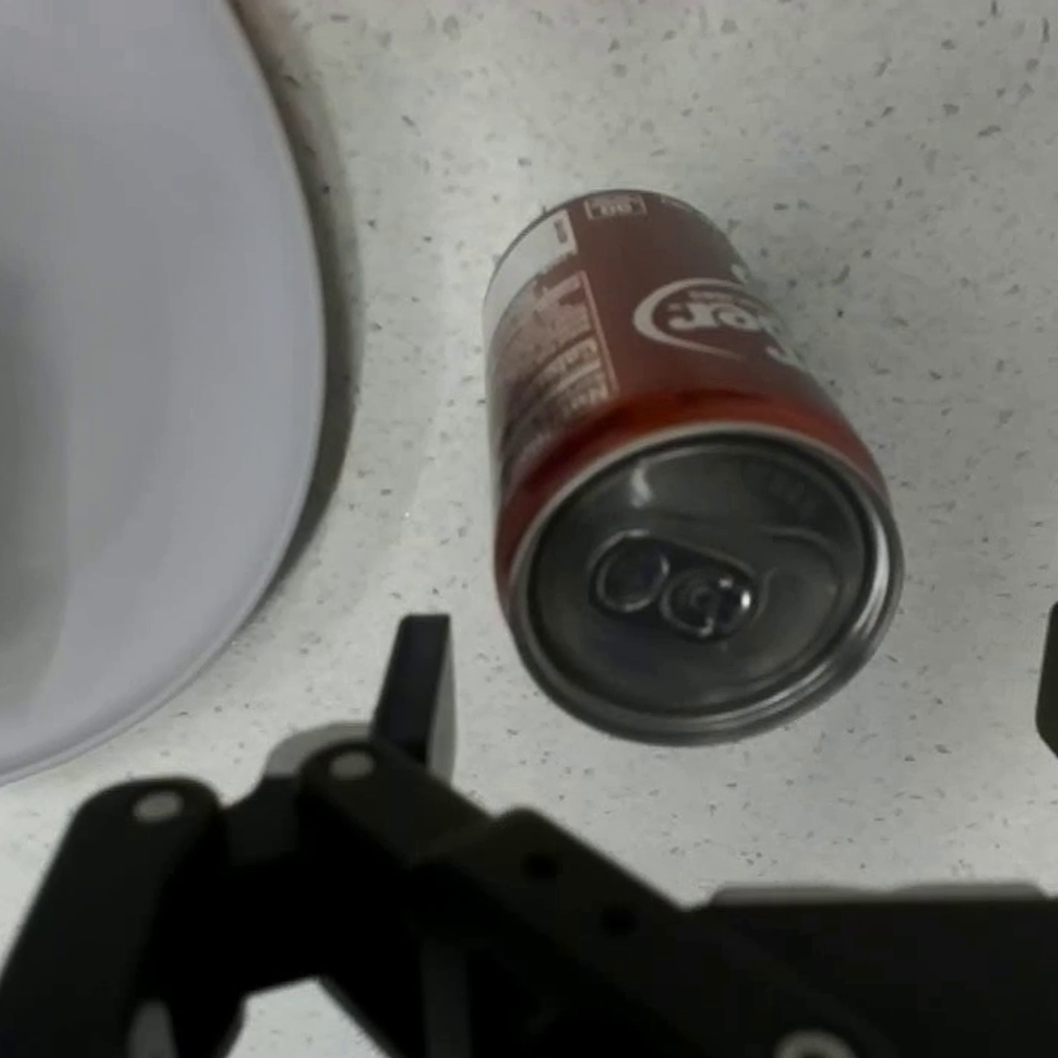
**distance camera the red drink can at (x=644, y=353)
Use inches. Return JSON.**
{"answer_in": 6}

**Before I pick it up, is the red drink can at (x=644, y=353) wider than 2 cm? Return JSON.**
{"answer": true}

